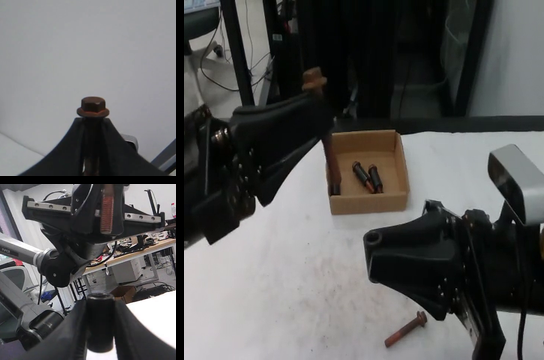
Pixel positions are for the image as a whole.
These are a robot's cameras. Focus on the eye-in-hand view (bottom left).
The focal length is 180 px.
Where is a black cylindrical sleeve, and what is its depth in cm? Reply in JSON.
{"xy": [100, 331], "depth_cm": 10.5}
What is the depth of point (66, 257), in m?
0.319
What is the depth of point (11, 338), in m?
2.016
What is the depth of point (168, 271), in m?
3.008
